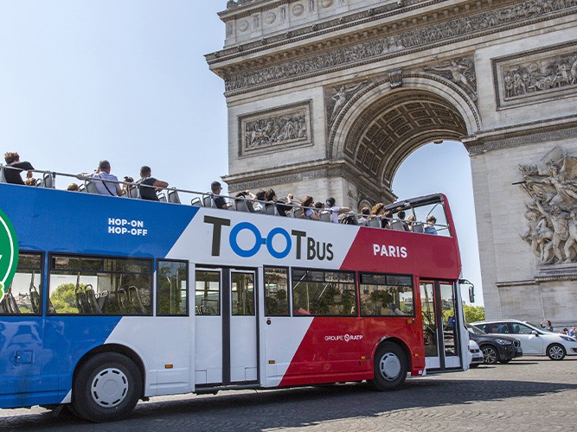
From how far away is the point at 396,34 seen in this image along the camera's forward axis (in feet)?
94.4

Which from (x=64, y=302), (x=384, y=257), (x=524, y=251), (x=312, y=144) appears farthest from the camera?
(x=312, y=144)

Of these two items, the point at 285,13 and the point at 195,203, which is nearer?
the point at 195,203

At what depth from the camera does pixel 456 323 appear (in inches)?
503

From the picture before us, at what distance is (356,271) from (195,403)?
136 inches

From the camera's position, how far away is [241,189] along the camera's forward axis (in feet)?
100

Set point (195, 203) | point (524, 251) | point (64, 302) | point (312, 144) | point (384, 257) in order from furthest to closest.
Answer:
1. point (312, 144)
2. point (524, 251)
3. point (384, 257)
4. point (195, 203)
5. point (64, 302)

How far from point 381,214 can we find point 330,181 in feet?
54.6

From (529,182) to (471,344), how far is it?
1078cm

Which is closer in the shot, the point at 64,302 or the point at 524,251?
the point at 64,302

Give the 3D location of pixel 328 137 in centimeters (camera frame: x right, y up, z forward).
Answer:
(181, 358, 2959)

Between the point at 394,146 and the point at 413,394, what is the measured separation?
26.0m

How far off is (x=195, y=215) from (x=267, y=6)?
24430 mm

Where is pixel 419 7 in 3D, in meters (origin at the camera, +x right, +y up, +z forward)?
(5.53, 8.87, 27.67)

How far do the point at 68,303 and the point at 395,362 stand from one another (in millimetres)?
6186

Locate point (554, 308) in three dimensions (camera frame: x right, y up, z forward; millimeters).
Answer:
(9590, -3331, 23772)

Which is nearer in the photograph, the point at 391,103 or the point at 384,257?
the point at 384,257

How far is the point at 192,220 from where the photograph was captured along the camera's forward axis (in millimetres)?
9347

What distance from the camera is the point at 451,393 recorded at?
1053cm

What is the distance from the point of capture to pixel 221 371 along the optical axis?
9366 mm

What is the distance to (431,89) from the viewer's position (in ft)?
92.2

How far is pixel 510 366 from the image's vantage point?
17756 millimetres

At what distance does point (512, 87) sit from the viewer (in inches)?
1030
